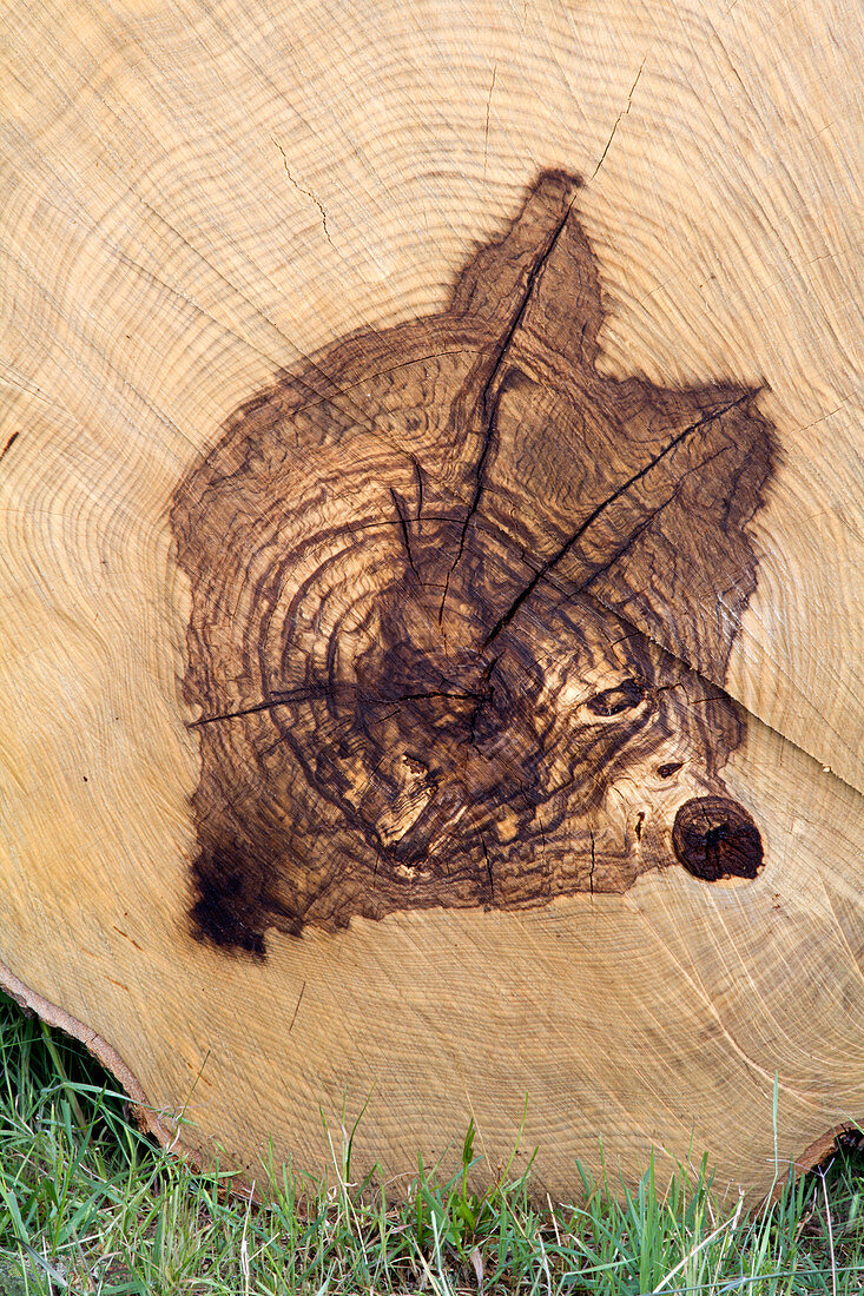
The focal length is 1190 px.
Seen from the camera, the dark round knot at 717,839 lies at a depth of 73.1 cm.
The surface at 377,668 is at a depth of 73.2 cm.
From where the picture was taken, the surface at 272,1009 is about 79.2 cm away.
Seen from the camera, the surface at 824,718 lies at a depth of 71.6 cm.
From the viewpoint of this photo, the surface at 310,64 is 67.3 cm away.
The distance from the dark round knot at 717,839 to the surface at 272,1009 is 31.2 cm.
